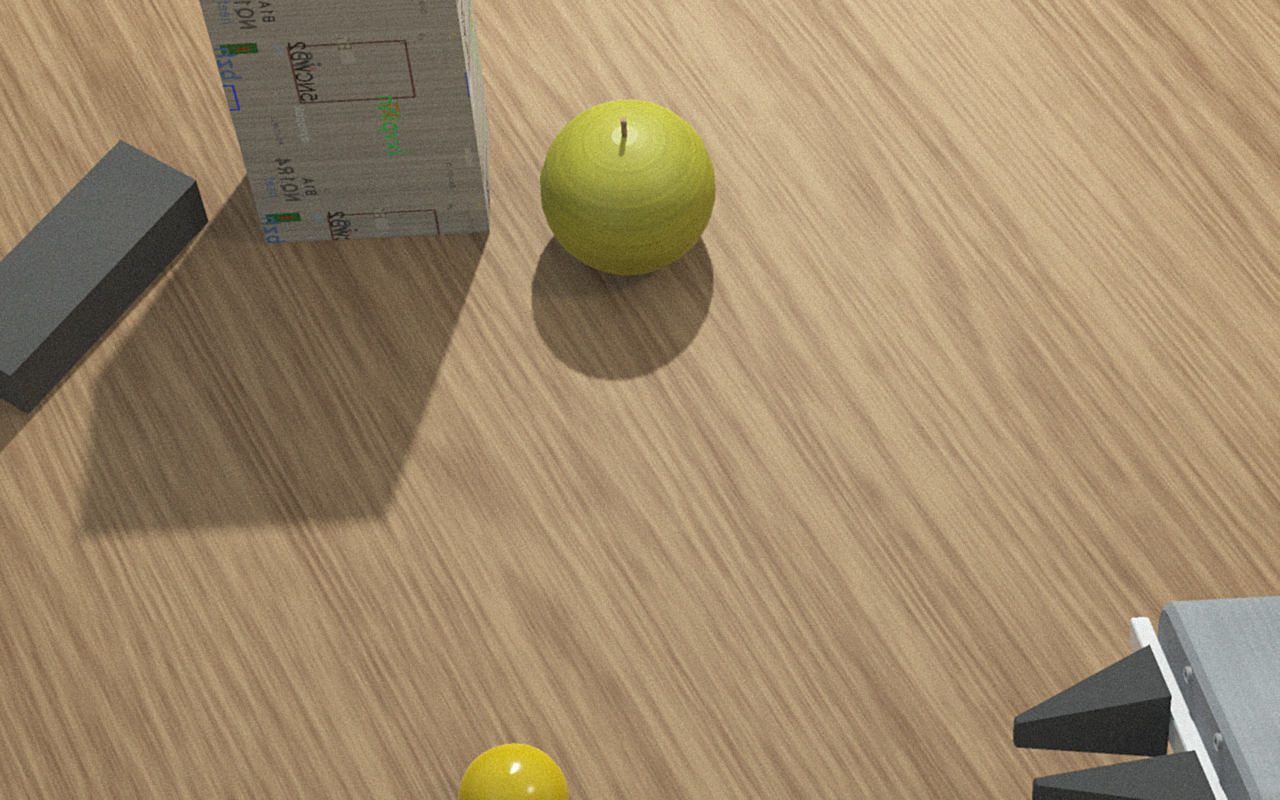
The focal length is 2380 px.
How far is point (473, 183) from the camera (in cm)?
99.1
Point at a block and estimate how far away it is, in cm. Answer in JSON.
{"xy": [89, 266], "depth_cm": 98.2}
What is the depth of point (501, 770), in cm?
83.9
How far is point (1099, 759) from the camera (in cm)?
87.5
